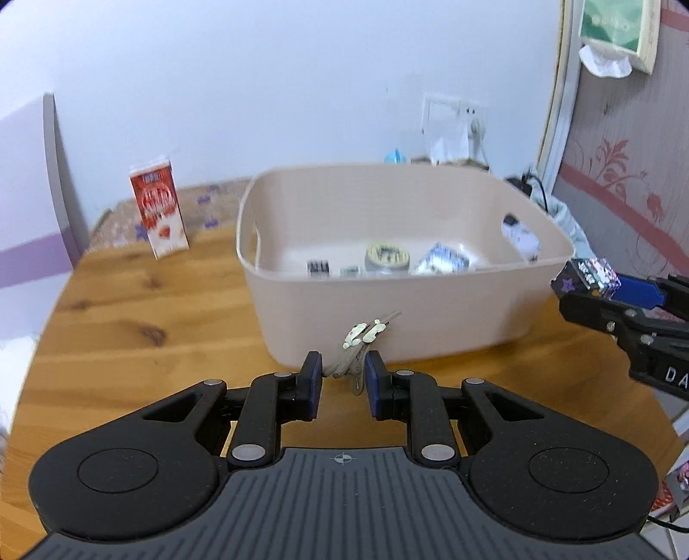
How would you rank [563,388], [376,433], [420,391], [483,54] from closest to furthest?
[420,391] < [376,433] < [563,388] < [483,54]

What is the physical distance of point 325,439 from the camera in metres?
0.232

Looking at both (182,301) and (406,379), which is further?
(182,301)

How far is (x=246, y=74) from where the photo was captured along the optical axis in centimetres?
48.7

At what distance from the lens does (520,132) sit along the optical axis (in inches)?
27.12

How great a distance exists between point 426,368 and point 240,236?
0.200m

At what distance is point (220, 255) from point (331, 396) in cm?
25.5

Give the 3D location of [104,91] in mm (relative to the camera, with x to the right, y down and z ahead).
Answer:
(-465, -371, 408)

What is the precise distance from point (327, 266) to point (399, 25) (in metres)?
0.513

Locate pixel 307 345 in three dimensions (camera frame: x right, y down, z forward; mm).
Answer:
(-28, 48, 241)

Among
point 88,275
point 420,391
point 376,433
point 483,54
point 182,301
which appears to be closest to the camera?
point 420,391

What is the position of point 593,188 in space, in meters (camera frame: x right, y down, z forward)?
(0.637, -0.240, 0.609)

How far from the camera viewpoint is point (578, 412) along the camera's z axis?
0.776 feet

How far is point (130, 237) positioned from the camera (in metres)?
0.449

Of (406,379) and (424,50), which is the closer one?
(406,379)

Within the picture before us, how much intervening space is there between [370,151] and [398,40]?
0.257 meters

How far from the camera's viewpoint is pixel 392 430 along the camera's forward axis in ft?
0.784

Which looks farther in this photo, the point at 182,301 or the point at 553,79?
the point at 553,79

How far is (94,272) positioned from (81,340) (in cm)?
14.3

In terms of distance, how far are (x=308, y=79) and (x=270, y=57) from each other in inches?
3.43

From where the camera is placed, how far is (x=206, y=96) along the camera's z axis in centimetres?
49.3

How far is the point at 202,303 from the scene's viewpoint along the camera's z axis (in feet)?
1.121

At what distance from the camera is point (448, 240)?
0.429 metres
